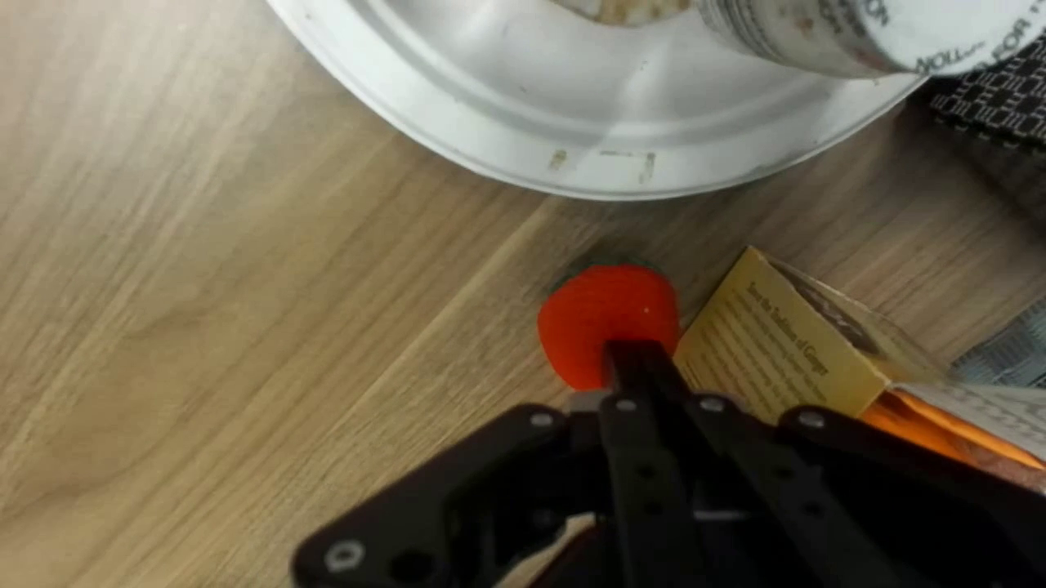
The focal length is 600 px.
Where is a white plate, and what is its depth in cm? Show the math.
Position in the image: (583, 109)
Opposite edges: (341, 81), (867, 123)
Span in the image = √((867 - 341)² + (123 - 81)²) = 528 px
Actual span ≈ 14.5 cm
Depth = focal length × actual span / span in the image = 600 × 14.5 / 528 = 16.5 cm
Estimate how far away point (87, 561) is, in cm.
26.0
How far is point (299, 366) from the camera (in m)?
0.219
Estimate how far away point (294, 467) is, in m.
0.242
